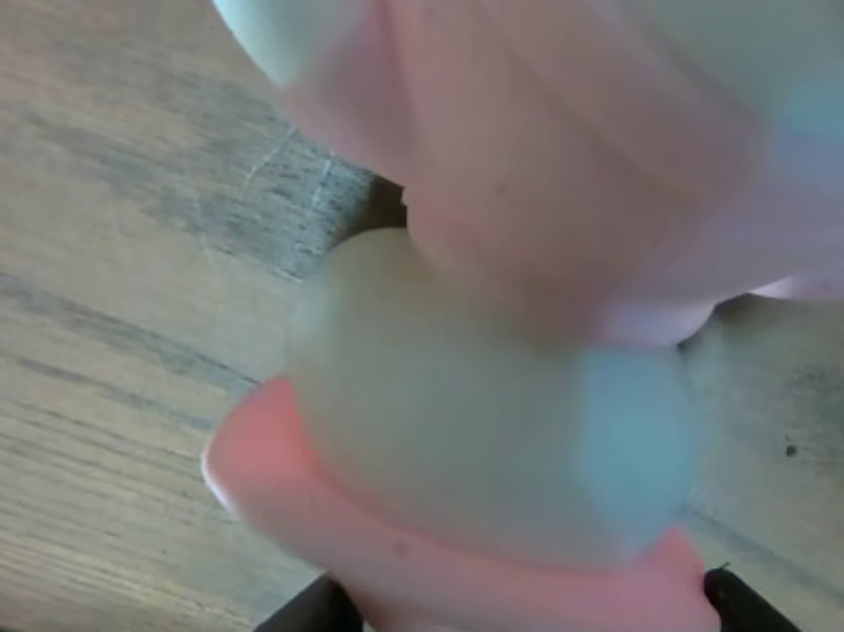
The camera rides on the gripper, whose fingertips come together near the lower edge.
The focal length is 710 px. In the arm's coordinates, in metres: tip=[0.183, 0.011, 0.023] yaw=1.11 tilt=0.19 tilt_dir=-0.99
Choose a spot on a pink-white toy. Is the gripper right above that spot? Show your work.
Pink-white toy: pixel (670, 134)
Spot straight below the gripper: (535, 417)
Offset right in the picture ≈ 0.014 m
Offset up in the picture ≈ 0.063 m
Picture right, in the arm's axes = (cos(yaw), sin(yaw)) = (cos(1.11), sin(1.11)) = (0.445, 0.896)
Picture up, in the arm's axes = (-sin(yaw), cos(yaw)) = (-0.896, 0.445)
Move = offset right × picture right + offset up × picture up = 0.014 × (0.445, 0.896) + 0.063 × (-0.896, 0.445) = (-0.050, 0.041) m
New position = tip + move = (0.183, 0.011) + (-0.050, 0.041) = (0.133, 0.052) m
Distance to move = √((-0.050)² + 0.041²) = 0.065 m
Lined up (within 0.02 m)? 0.065 ≥ 0.02, so no
